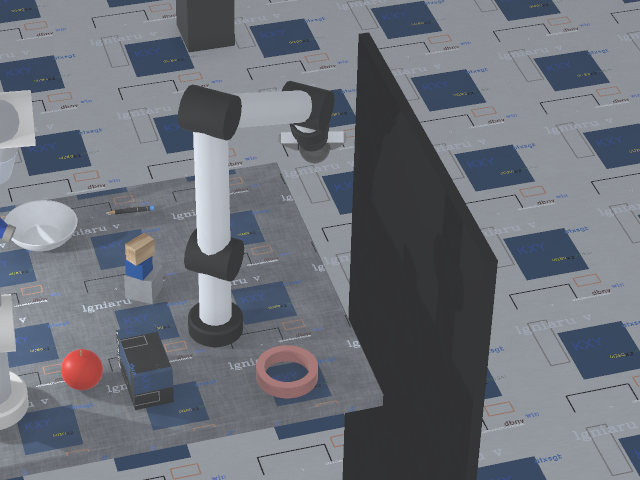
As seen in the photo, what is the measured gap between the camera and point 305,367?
10.888 feet

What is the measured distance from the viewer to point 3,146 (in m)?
3.20

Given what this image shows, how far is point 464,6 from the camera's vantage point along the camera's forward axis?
19.367 feet

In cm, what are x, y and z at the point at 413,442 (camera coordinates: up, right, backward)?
(-38.2, 17.6, -375.0)

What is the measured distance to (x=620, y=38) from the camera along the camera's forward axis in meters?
5.79

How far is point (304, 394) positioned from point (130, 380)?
287 millimetres

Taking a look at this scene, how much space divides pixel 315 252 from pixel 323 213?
5.187 ft

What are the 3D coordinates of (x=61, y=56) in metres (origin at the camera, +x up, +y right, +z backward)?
(0.522, -0.736, -5.662)

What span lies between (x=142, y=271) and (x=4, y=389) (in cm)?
34.6

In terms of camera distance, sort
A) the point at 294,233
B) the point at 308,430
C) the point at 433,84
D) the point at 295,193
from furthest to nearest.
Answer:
the point at 433,84, the point at 295,193, the point at 308,430, the point at 294,233

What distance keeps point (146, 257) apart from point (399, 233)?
487mm

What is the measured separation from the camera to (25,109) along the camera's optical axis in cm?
317.8

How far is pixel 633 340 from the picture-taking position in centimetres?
477.4

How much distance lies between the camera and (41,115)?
17.847ft

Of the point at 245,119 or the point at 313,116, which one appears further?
the point at 313,116

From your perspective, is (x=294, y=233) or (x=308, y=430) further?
(x=308, y=430)

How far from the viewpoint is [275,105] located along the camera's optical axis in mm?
3235
